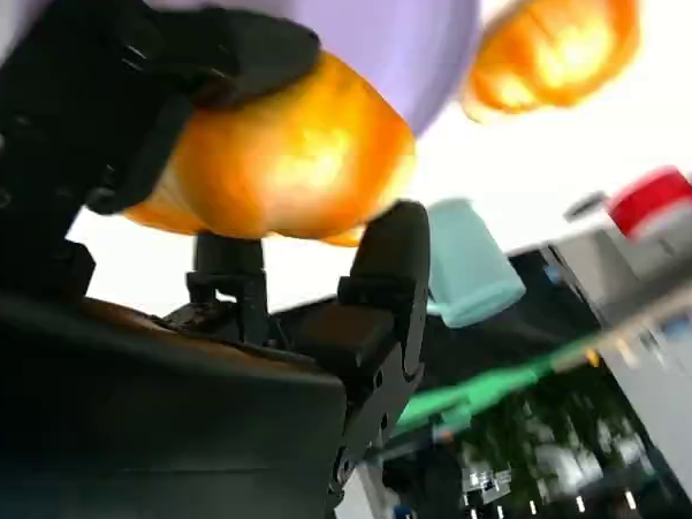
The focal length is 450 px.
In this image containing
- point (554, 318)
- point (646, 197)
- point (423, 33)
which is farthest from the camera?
point (554, 318)

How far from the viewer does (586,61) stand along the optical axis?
0.233 metres

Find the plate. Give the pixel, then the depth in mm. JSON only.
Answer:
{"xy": [366, 30], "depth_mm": 221}

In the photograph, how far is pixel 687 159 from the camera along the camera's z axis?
0.523 metres

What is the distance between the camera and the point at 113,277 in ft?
1.087

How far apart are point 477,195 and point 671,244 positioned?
154.2 cm

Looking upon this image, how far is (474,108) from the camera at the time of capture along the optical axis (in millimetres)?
272

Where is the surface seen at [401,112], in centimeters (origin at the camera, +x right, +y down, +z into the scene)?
(3.2, -8.6, 26.3)

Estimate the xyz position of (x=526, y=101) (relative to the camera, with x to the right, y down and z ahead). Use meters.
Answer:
(0.103, -0.090, 0.254)

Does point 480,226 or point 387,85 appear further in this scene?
point 480,226

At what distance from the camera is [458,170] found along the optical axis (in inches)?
14.50

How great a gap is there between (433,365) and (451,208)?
50.2cm

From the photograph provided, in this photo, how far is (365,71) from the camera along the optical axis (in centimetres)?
24.2

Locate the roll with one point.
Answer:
[281, 161]

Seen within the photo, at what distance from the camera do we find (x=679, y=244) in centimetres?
154.4

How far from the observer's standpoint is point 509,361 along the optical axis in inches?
34.12

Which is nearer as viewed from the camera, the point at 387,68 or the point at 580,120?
the point at 387,68

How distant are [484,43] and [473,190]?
17.3 cm

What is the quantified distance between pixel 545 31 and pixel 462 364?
71.1 cm
